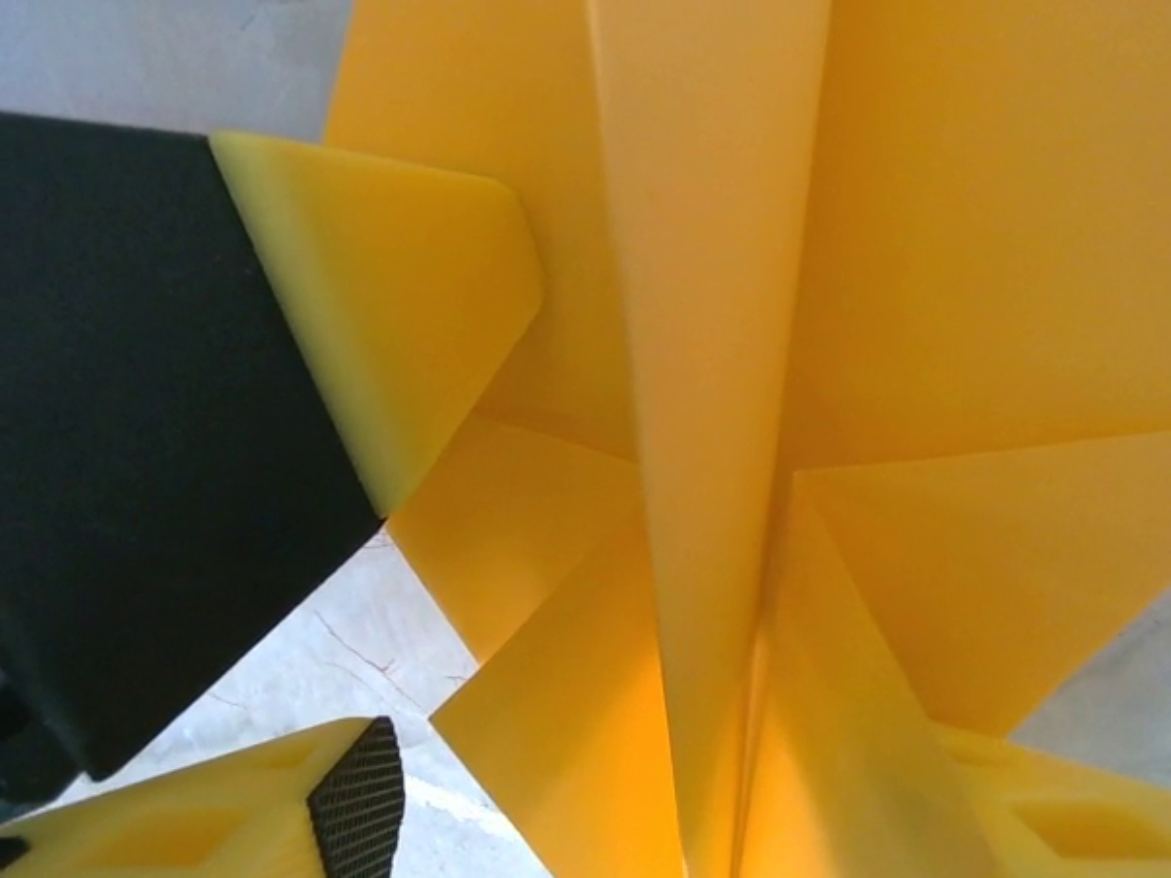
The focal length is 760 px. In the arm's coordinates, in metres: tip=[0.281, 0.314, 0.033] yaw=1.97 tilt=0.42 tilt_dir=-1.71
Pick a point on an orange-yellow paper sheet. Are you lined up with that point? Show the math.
Orange-yellow paper sheet: pixel (855, 427)
Going straight down, the gripper lands at: (623, 755)
Offset right in the picture ≈ 0.024 m
Offset up in the picture ≈ 0.039 m
Picture right, in the arm's axes = (cos(yaw), sin(yaw)) = (cos(1.97), sin(1.97)) = (-0.389, 0.921)
Picture up, in the arm's axes = (-sin(yaw), cos(yaw)) = (-0.921, -0.389)
Move = offset right × picture right + offset up × picture up = 0.024 × (-0.389, 0.921) + 0.039 × (-0.921, -0.389) = (-0.045, 0.007) m
New position = tip + move = (0.281, 0.314) + (-0.045, 0.007) = (0.236, 0.321) m
Length of the move = √((-0.045)² + 0.007²) = 0.046 m
Lined up (within 0.02 m)? 0.046 ≥ 0.02, so no
